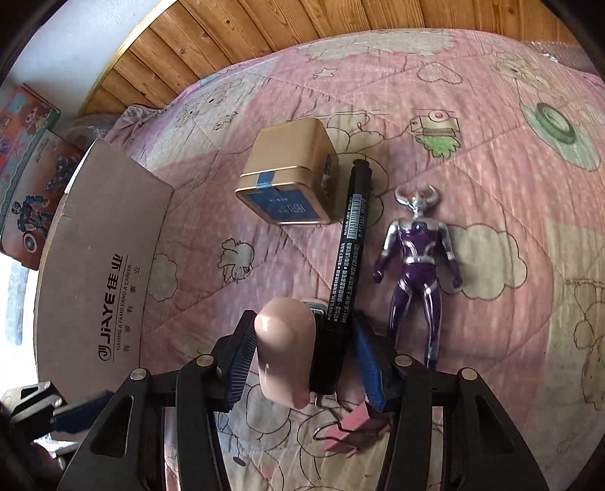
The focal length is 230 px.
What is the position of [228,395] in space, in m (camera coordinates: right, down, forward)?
(-0.025, 0.047, 0.066)

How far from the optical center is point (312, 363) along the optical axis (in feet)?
0.366

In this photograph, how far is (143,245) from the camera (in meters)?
0.207

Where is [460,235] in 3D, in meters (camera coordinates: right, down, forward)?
(0.090, -0.012, 0.110)

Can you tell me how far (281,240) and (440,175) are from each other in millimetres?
115

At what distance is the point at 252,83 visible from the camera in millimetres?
269

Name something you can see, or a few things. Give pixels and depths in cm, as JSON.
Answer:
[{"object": "pink case", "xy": [286, 351], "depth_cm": 9.4}, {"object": "black marker", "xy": [346, 272], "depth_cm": 12.0}]

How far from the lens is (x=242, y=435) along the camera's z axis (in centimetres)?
12.1

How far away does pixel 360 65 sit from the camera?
0.627 ft

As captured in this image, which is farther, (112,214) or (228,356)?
(112,214)

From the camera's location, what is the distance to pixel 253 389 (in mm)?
130

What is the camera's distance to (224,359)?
7.8 cm

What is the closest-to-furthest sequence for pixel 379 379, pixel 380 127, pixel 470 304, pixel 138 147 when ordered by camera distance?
pixel 379 379 < pixel 470 304 < pixel 380 127 < pixel 138 147

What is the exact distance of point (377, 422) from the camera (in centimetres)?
9.0

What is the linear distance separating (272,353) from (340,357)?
0.121 feet

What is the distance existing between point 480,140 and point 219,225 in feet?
0.722

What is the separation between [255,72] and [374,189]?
31.6 centimetres

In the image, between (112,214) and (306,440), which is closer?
(306,440)
